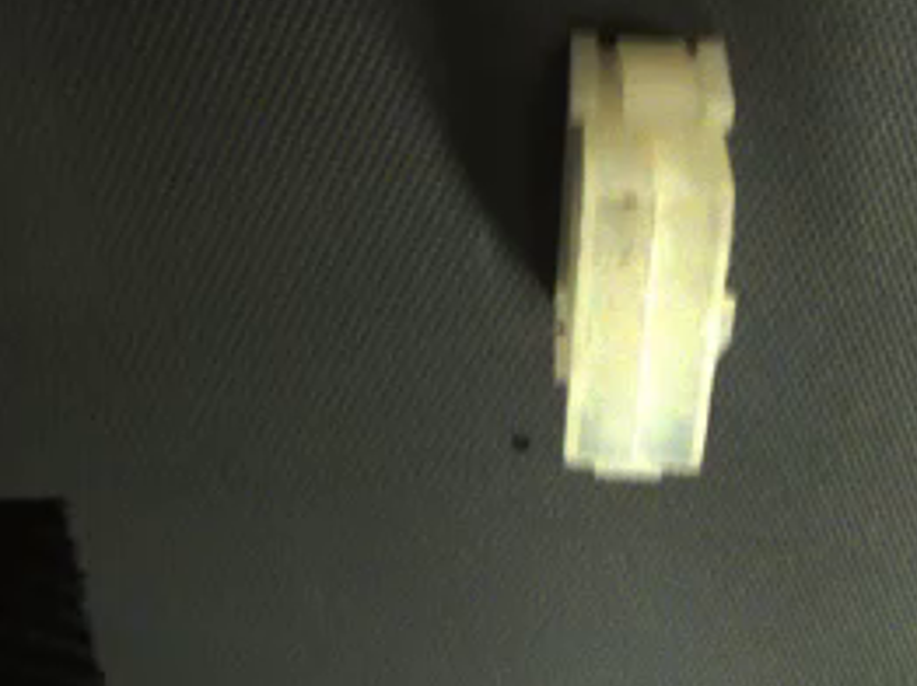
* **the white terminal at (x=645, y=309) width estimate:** 1.2 cm
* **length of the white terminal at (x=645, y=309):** 3.3 cm
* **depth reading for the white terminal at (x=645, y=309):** 15.3 cm
